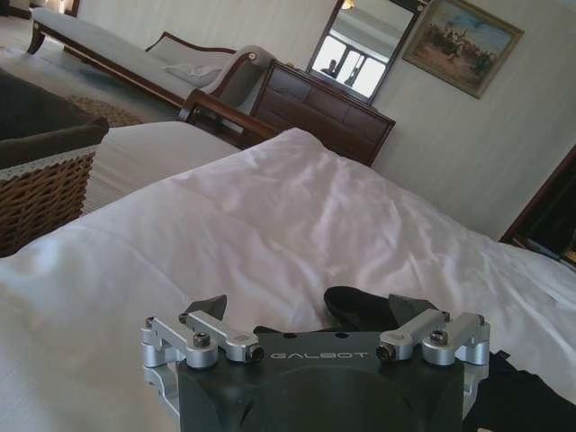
**Question:** Need depth of the surface at (69, 110) from the camera. Report lengths in metres. A rough figure will do.
**Answer:** Roughly 0.5 m

**Question:** How far does the camera sit from the surface at (32, 373) (metres)? A rough figure will do.
**Answer:** Roughly 0.2 m

**Question:** The surface at (222, 107) — depth (metres)? A rough figure will do.
**Answer:** Roughly 1.6 m

**Question:** Depth comparison between the surface at (223, 31) and the surface at (49, 247): which is farther?
**Answer:** The surface at (223, 31)

**Question:** is the surface at (158, 17) further away than 1.9 m from cam
**Answer:** Yes

**Question:** please estimate depth for the surface at (553, 225)
Report lengths in metres. A rough figure will do.
**Answer:** Roughly 3.1 m

